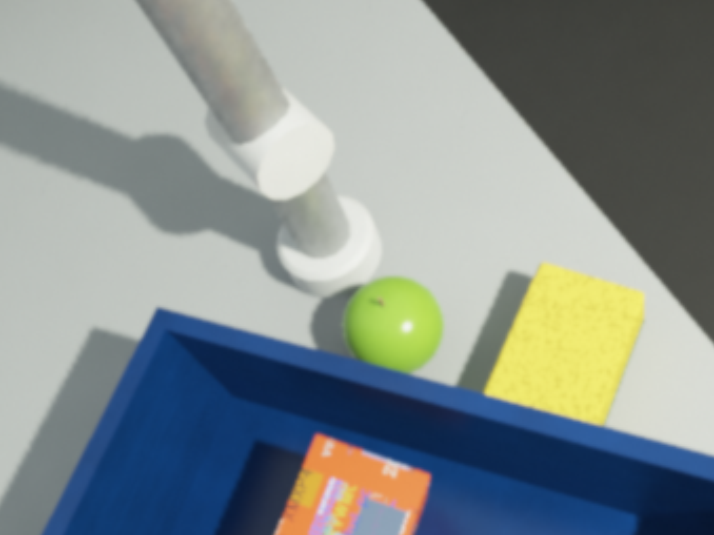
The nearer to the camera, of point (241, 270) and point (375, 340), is point (375, 340).
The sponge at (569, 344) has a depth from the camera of 617 millimeters.
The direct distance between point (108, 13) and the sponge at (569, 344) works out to 576 millimeters.
